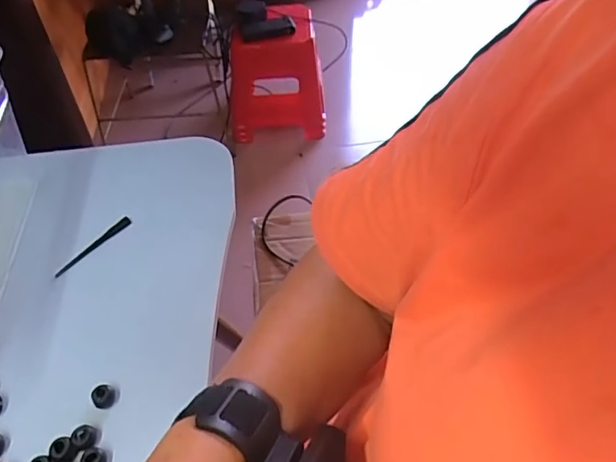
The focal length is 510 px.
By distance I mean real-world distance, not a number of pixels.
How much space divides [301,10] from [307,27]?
15.5 cm

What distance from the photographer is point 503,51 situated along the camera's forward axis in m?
0.21

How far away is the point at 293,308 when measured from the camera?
0.32 m

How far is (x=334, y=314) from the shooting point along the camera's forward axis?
0.32 meters

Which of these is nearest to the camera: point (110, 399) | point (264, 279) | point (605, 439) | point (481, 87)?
point (605, 439)

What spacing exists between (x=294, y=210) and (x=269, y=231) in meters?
0.06

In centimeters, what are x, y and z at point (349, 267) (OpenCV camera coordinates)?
(2.4, 2.1, 30.0)

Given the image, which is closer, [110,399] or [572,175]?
[572,175]

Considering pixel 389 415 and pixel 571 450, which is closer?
pixel 571 450

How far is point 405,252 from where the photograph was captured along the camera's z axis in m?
0.26

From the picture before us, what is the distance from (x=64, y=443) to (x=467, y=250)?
1.042 feet

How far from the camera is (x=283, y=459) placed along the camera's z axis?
254 mm

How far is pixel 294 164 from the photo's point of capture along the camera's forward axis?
5.630 ft

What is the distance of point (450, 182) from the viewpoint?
22.1 cm

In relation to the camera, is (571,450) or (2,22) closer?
(571,450)

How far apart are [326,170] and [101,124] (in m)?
0.79

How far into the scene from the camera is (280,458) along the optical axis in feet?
0.84

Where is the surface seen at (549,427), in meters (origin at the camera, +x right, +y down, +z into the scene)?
(0.078, 0.064, 0.169)

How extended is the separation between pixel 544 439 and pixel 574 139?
100 mm

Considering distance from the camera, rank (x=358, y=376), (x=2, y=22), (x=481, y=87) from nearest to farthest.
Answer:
(x=481, y=87), (x=358, y=376), (x=2, y=22)

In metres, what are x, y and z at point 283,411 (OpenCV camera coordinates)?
(-0.014, 0.097, 0.274)

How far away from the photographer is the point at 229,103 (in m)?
1.87

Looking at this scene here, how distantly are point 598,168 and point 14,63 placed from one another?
1668 millimetres
